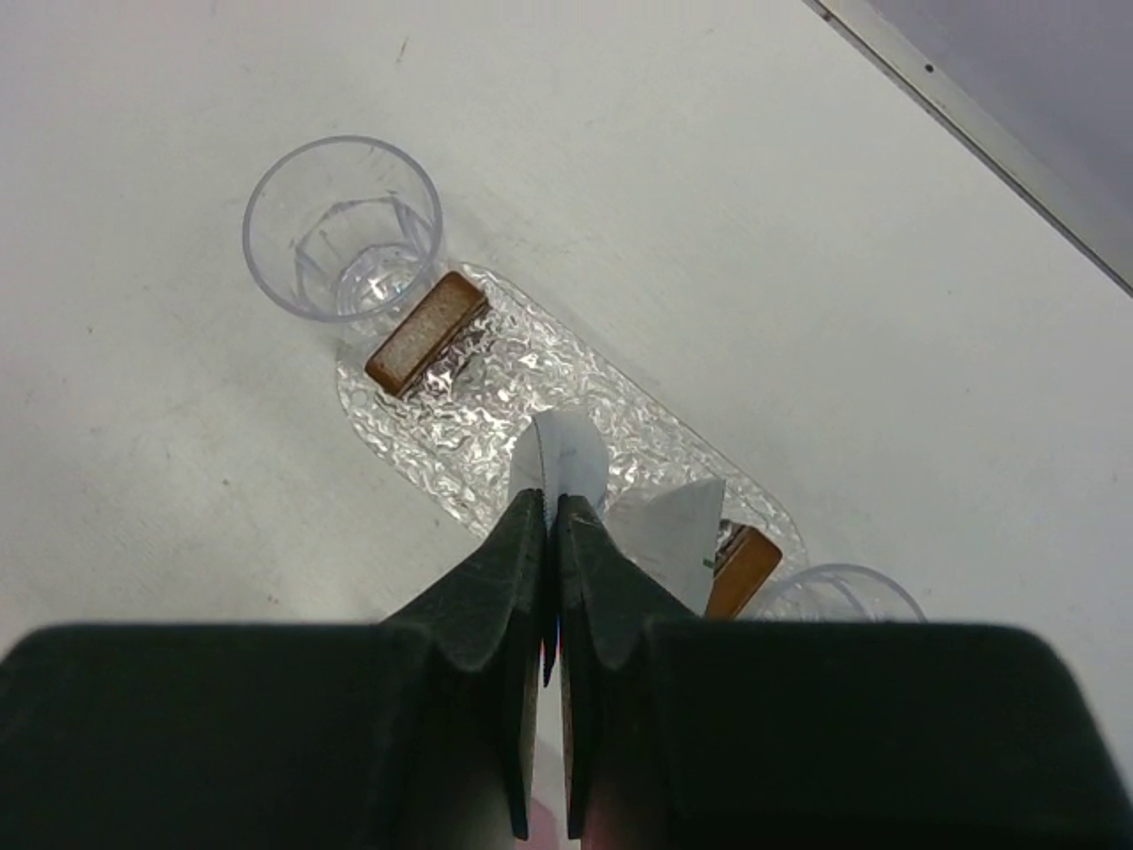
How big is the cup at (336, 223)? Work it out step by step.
Actual span: about 8.4 cm
Edge pixels: (271, 166), (420, 297)
Span in the image = sqrt((420 - 271)^2 + (297 - 166)^2) = 198 px
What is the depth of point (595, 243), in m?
0.391
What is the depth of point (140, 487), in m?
0.363
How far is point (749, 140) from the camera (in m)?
0.402
